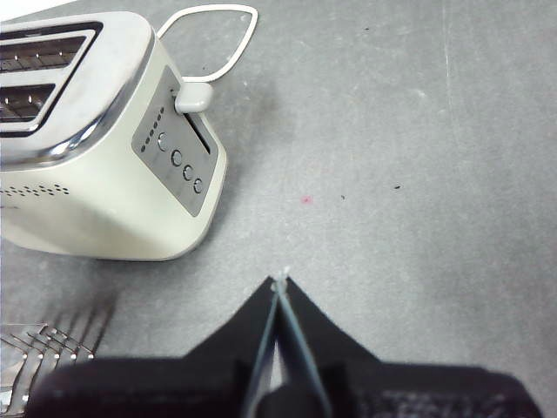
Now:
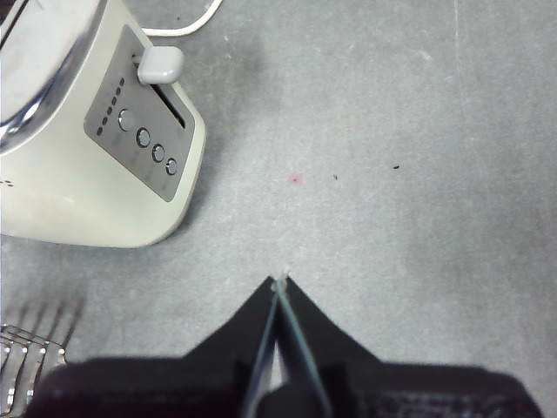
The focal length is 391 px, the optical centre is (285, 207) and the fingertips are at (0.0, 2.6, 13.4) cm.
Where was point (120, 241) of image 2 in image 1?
[149, 254]
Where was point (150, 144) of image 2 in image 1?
[181, 164]
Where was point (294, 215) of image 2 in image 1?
[306, 230]
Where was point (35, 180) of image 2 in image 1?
[86, 189]
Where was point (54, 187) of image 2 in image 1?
[101, 196]
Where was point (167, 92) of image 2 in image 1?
[197, 122]
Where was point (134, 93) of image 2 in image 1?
[171, 120]
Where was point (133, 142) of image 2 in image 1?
[169, 161]
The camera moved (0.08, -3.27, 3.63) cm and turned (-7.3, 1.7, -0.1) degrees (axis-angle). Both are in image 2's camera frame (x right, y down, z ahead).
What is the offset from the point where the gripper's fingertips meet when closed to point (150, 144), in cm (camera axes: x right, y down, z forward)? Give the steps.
Same point in image 1: (181, 164)
Lens distortion: small
With the camera's turn undone = (181, 164) rotated by (7.3, -1.7, 0.1) degrees = (166, 112)
Parallax in y = 112 - 144 = -32 px
Pixels from centre = 112 - 207 = -95 px
Depth = (focal length · move down - pixels from centre · move ahead) / parallax = (391 · (-3.27) - (-95) · 3.63) / (-32) = (-1278.57 - (-344.85)) / (-32) = -933.72 / (-32) = 29.2 cm
Right of the camera = (x - centre x) · depth / focal length = (150 - 285) · 29.2 / 391 = -10.1 cm
Down from the camera = (y - centre y) · depth / focal length = (144 - 207) · 29.2 / 391 = -4.7 cm
Offset = (right, down, depth) - fingertips = (-10.1, -4.7, 29.2) - (0.0, 2.6, 13.4) = (-10.1, -7.3, 15.8) cm
Between the fingers? no
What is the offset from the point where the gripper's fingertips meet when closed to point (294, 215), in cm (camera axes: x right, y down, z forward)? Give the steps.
Same point in image 1: (306, 230)
Lens distortion: small
With the camera's turn undone = (306, 230) rotated by (7.3, -1.7, 0.1) degrees = (294, 180)
Parallax in y = 180 - 215 = -35 px
Pixels from centre = 180 - 207 = -27 px
Depth = (focal length · move down - pixels from centre · move ahead) / parallax = (391 · (-3.27) - (-27) · 3.63) / (-35) = (-1278.57 - (-98.01)) / (-35) = -1180.56 / (-35) = 33.7 cm
Right of the camera = (x - centre x) · depth / focal length = (294 - 285) · 33.7 / 391 = 0.8 cm
Down from the camera = (y - centre y) · depth / focal length = (215 - 207) · 33.7 / 391 = 0.7 cm
Offset = (right, down, depth) - fingertips = (0.8, 0.7, 33.7) - (0.0, 2.6, 13.4) = (0.8, -1.9, 20.3) cm
Between the fingers? no
